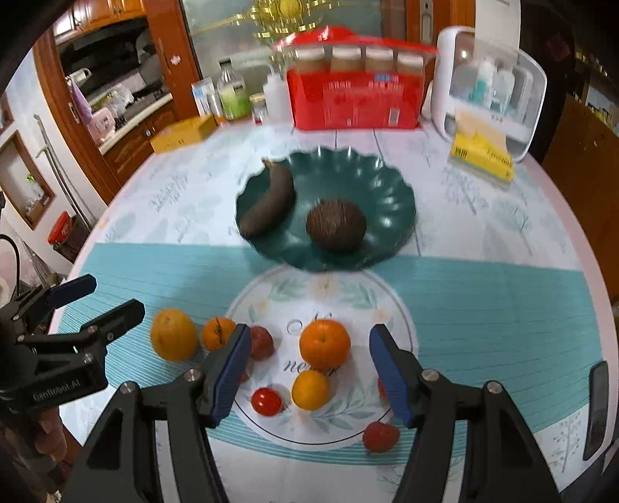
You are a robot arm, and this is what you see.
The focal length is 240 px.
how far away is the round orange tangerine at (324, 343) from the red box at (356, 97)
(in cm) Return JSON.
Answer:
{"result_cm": 45.0}
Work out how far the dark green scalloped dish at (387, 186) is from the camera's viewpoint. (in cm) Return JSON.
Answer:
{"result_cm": 31.7}
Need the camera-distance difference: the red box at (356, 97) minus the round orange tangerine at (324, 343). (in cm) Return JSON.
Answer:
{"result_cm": 18.9}
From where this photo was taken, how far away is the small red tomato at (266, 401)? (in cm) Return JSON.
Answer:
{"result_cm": 17.6}
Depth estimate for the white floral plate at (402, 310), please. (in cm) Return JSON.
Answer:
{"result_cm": 23.2}
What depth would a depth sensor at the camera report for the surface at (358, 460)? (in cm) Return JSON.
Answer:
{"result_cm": 15.5}
